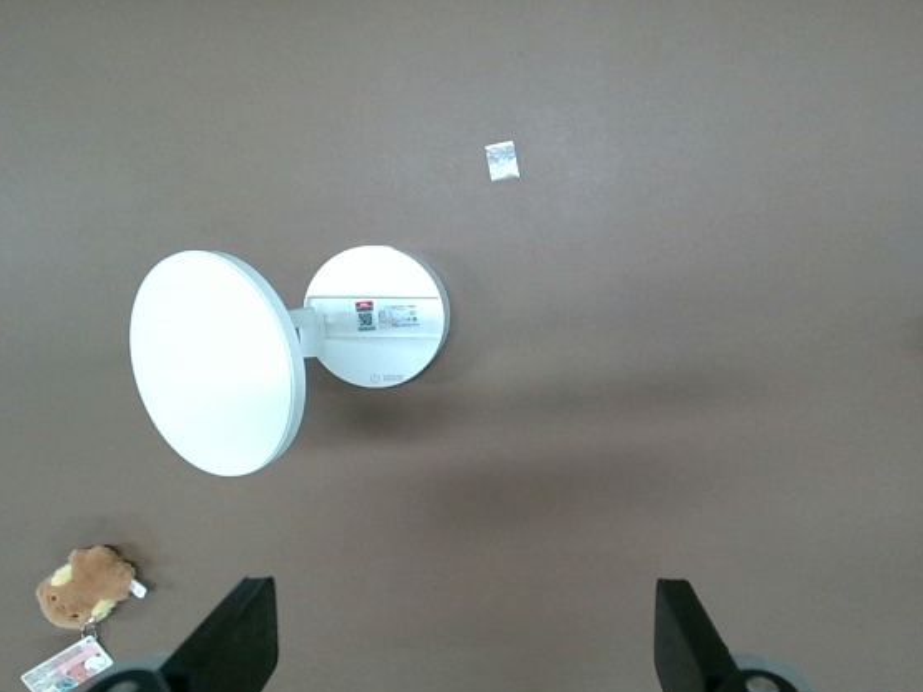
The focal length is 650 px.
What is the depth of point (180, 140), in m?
0.543
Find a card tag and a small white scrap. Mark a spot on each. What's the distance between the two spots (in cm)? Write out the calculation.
Card tag: at (83, 659), depth: about 61.0 cm
Small white scrap: at (500, 153), depth: about 53.5 cm
Difference across the image: about 60.9 cm
Depth difference = 61.0 - 53.5 = 7.5 cm
Total distance = sqrt(difference across the image^2 + depth difference^2) = sqrt(60.9^2 + 7.5^2) = 61.4 cm
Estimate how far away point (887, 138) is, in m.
0.522
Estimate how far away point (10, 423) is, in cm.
58.6
